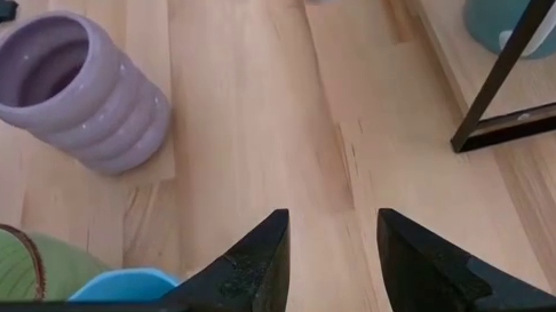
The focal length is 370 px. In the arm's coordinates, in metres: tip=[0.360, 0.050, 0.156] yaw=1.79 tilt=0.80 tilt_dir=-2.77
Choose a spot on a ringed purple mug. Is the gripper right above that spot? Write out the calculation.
Ringed purple mug: at (68, 89)
Where the gripper would land: (354, 285)
Gap right in the image: about -0.164 m
Gap up in the image: about 0.103 m
Image right, in the arm's axes = (cos(yaw), sin(yaw)) = (cos(1.79), sin(1.79)) = (-0.217, 0.976)
Image up, in the arm's axes = (-sin(yaw), cos(yaw)) = (-0.976, -0.217)
Move = gap right * image right + gap up * image up = -0.164 * (-0.217, 0.976) + 0.103 * (-0.976, -0.217) = (-0.065, -0.182) m
New position = tip + move = (0.360, 0.050) + (-0.065, -0.182) = (0.295, -0.132) m
Distance to move = sqrt((-0.065)^2 + (-0.182)^2) = 0.193 m
Lined up (within 0.02 m)? 0.193 >= 0.02, so no
